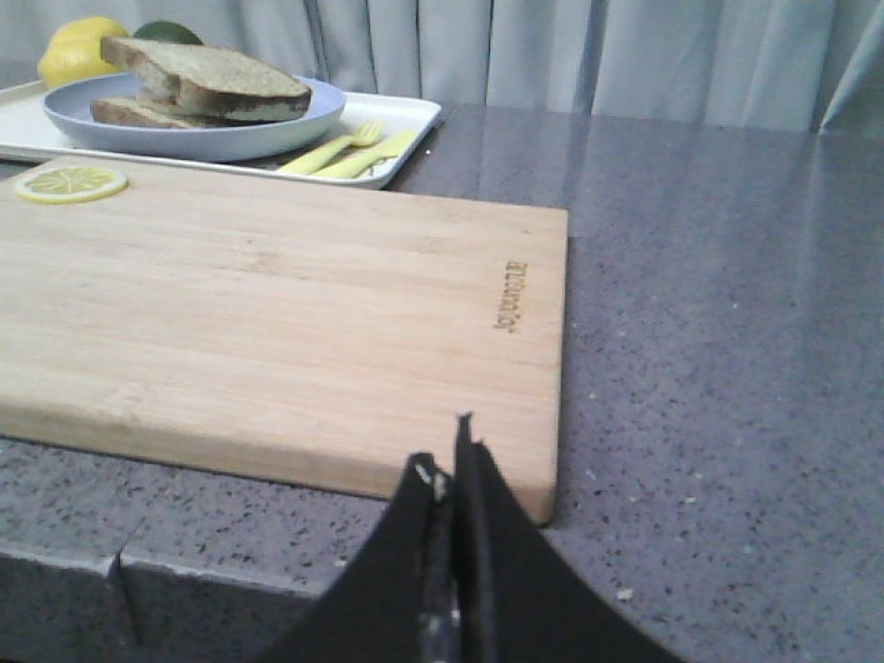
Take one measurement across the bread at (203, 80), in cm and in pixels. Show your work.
Real size ≈ 13.4 cm
Edge pixels: (128, 71), (310, 94)
Apparent size = √((310 - 128)² + (94 - 71)²) = 183 px
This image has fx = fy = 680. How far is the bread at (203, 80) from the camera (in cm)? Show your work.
Depth = focal length × real size / apparent size = 680 × 13.4 / 183 = 49.8 cm
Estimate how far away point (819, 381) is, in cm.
29.2
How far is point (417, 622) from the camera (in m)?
0.067
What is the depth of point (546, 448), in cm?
21.9
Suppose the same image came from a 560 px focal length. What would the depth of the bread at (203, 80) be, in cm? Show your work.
Depth = focal length × real size / apparent size = 560 × 13.4 / 183 = 41.0 cm
